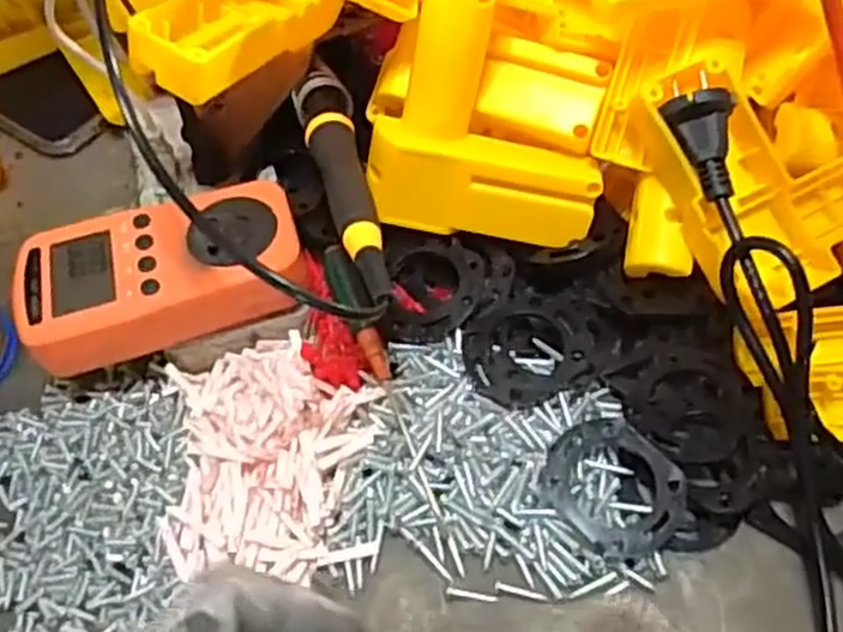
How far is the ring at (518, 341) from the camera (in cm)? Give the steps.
Endpoints: (462, 350), (595, 350)
Physical span: about 6.2 cm
Apparent span = 595 - 462 = 133 px
Focal length: about 830 px
Distance = focal length * physical span / apparent span = 830 * 6.2 / 133 = 38.7 cm
